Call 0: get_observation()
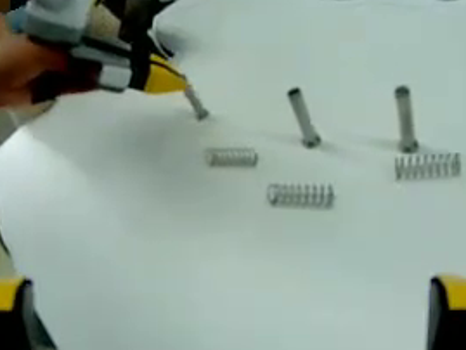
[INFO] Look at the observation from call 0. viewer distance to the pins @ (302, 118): 29.8 centimetres
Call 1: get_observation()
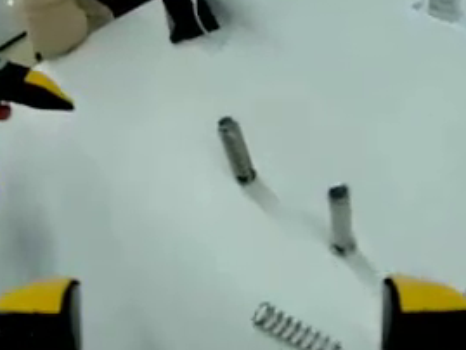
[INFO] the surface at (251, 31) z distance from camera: 44.3 centimetres
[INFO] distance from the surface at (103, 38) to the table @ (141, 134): 33.4 centimetres
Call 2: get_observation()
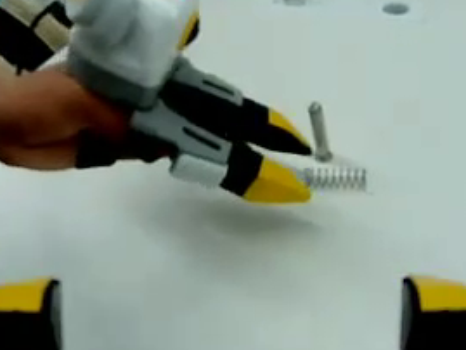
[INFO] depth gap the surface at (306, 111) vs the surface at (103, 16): 20.3 centimetres
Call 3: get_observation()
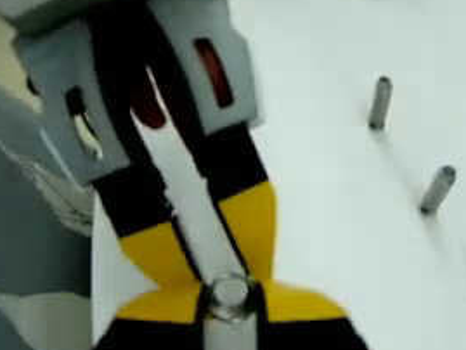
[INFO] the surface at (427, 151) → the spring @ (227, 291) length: 25.6 centimetres
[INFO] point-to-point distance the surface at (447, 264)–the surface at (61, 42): 28.7 centimetres
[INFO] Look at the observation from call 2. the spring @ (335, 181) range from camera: 28.9 centimetres
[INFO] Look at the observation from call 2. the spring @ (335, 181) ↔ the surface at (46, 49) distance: 89.8 centimetres
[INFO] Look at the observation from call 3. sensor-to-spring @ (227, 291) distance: 12.1 centimetres
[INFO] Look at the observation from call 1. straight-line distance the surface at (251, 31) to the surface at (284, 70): 11.2 centimetres
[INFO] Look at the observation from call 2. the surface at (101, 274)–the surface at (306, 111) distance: 25.3 centimetres
